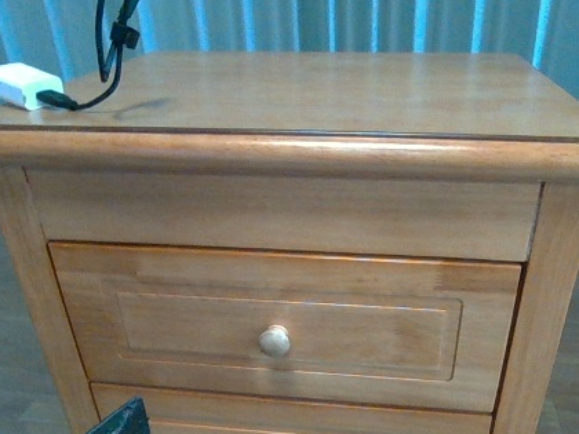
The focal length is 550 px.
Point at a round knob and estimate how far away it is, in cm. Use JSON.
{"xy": [273, 339], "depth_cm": 45.0}
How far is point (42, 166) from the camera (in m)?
0.40
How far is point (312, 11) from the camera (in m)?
1.47
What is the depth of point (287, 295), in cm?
43.8
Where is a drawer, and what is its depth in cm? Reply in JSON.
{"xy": [381, 329], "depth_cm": 44.3}
